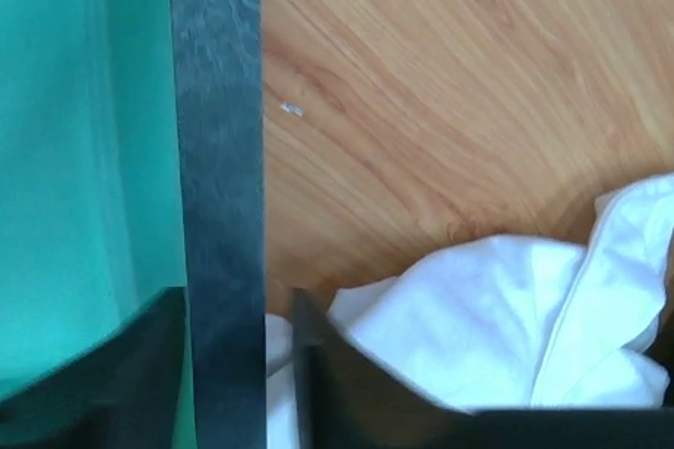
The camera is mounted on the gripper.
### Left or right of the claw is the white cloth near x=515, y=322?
right

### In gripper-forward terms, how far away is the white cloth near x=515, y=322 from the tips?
approx. 5.7 cm

